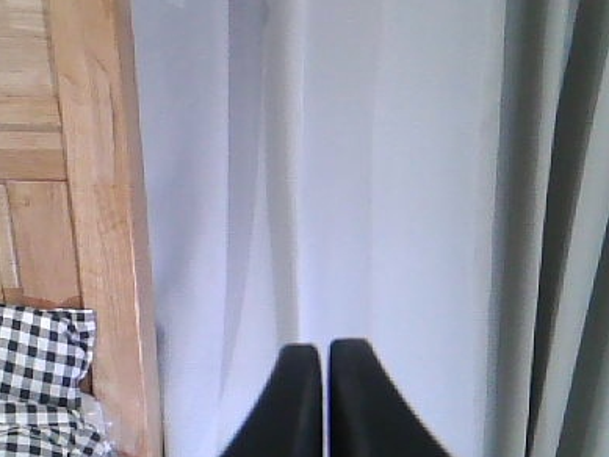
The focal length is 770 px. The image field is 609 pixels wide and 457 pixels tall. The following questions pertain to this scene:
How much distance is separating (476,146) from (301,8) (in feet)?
0.802

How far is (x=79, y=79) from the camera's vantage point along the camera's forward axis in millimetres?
733

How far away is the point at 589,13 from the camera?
0.910m

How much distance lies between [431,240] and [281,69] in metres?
0.263

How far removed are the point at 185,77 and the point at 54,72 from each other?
0.559ft

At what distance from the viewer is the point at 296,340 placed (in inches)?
34.83

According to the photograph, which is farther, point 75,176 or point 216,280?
point 216,280

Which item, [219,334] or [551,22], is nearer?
[551,22]

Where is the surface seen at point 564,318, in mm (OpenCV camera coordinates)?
(343, 119, 1028)

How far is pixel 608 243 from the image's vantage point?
1044 mm

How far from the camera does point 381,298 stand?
922 millimetres

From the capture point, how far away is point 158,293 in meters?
0.931

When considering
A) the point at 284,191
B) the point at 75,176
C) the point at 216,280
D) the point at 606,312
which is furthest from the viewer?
the point at 606,312

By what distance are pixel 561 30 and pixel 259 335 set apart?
0.501 m

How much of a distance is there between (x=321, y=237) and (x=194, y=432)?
30.7 centimetres

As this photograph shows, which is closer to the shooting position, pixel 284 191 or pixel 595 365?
pixel 284 191

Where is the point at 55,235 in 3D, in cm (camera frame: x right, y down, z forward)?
(-25.7, 0.7, 81.0)

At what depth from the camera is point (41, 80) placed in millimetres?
745

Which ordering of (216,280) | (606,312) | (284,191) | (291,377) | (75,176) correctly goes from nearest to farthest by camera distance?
(291,377) < (75,176) < (284,191) < (216,280) < (606,312)

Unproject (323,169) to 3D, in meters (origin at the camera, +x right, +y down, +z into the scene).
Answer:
(0.021, -0.064, 0.847)

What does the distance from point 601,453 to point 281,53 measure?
0.755 metres

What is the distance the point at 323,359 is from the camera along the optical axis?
2.576 feet

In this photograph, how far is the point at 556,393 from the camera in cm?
108.0
